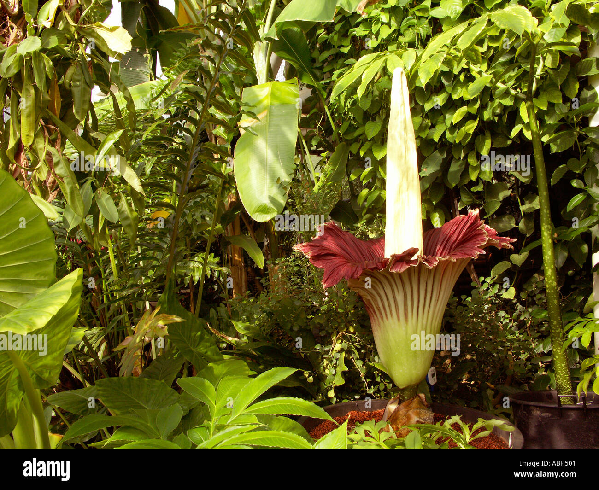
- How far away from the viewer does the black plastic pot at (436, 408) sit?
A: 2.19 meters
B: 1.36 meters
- A
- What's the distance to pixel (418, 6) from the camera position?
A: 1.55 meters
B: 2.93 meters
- B
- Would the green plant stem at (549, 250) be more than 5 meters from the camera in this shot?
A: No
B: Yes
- A
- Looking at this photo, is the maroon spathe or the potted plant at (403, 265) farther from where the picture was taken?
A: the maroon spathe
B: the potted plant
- A
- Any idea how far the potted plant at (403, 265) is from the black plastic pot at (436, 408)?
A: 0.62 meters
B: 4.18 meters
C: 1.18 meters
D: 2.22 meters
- A
